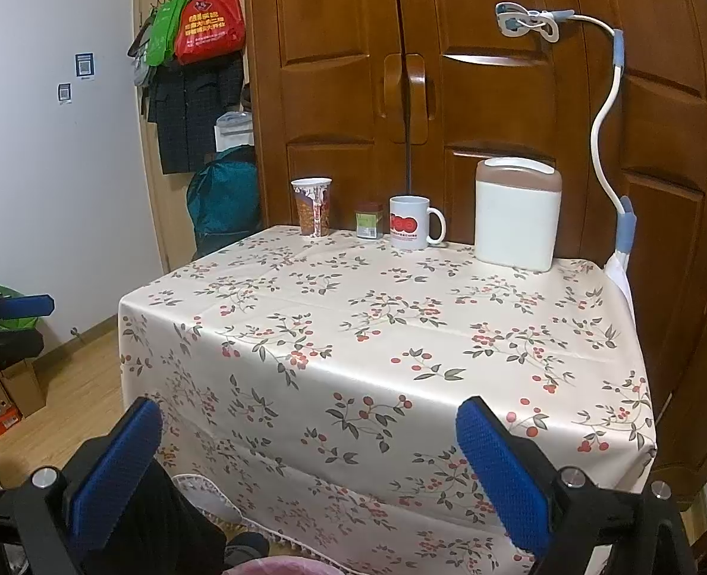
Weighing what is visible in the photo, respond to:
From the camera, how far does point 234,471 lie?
0.58 m

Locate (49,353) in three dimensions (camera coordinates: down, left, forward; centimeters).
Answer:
(36.5, 170.3, 152.0)

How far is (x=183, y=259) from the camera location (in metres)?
2.11

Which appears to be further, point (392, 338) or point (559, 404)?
point (392, 338)

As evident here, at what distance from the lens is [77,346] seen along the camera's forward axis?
169.7cm

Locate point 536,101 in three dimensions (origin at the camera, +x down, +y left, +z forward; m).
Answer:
(-0.364, -0.372, 0.595)

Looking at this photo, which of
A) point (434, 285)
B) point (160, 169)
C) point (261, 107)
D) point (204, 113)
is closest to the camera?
point (434, 285)

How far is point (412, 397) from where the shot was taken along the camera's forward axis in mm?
347

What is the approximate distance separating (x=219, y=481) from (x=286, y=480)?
0.718 ft

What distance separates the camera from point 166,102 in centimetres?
154.4

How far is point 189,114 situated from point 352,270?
145.0cm

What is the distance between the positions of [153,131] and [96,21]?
2.787 ft

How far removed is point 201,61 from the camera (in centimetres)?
140.2

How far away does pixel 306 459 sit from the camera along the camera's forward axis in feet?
1.50

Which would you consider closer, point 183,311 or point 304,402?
point 304,402

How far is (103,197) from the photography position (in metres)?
1.72

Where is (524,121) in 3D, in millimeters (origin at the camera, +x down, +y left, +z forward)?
(-328, -349, 623)

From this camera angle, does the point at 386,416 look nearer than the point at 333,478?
Yes

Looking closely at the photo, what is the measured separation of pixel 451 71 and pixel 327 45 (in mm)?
292

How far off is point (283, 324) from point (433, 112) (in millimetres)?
536

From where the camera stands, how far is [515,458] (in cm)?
8.5

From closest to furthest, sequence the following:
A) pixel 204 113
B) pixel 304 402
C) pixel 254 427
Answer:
pixel 304 402, pixel 254 427, pixel 204 113

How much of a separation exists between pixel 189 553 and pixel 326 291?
574 millimetres
